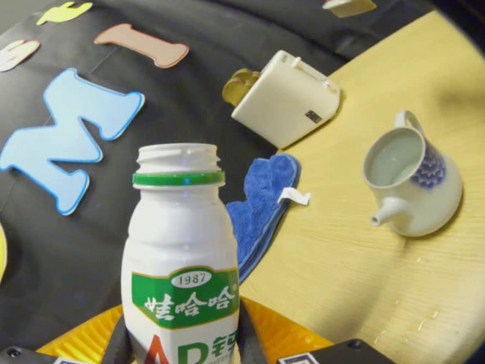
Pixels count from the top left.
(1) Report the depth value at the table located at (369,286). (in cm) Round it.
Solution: 17 centimeters
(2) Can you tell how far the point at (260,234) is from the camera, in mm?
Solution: 355 millimeters
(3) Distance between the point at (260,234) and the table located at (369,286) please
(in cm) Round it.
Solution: 21 centimeters
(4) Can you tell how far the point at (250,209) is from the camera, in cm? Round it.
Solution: 42 centimeters
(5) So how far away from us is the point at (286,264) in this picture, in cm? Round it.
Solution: 30 centimeters
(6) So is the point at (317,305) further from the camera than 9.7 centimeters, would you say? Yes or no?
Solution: Yes
